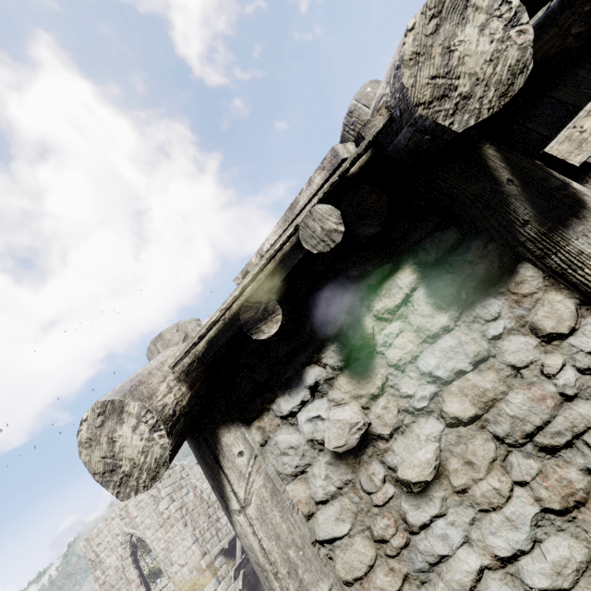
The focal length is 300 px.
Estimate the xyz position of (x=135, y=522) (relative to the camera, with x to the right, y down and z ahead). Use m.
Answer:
(-8.35, 11.82, 15.41)

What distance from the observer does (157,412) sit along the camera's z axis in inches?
62.7

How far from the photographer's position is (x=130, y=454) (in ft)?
5.28

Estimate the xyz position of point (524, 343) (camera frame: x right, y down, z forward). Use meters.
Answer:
(1.29, 0.27, 1.66)

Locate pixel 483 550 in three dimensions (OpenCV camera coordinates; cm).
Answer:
(99, 134, 155)

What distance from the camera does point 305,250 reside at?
214 cm

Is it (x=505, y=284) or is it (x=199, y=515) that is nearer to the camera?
(x=505, y=284)

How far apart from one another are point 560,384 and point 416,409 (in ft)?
2.44

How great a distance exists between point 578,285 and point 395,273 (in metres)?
0.94

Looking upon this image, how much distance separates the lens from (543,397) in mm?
1586

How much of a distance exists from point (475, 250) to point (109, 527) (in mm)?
21850

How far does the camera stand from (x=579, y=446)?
1.49m

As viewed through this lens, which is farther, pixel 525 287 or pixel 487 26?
pixel 525 287

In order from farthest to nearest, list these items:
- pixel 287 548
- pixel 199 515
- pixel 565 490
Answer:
pixel 199 515 → pixel 287 548 → pixel 565 490

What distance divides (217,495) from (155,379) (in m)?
0.96

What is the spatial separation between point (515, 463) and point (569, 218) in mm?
1328

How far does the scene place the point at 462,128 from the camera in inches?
51.7

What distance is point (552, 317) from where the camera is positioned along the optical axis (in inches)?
64.3

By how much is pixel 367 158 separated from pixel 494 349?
148 centimetres

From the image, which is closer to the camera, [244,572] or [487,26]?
[487,26]

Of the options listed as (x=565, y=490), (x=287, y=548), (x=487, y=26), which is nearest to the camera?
(x=487, y=26)

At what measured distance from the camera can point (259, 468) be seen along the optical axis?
2.02 meters

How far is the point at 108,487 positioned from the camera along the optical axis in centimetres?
165
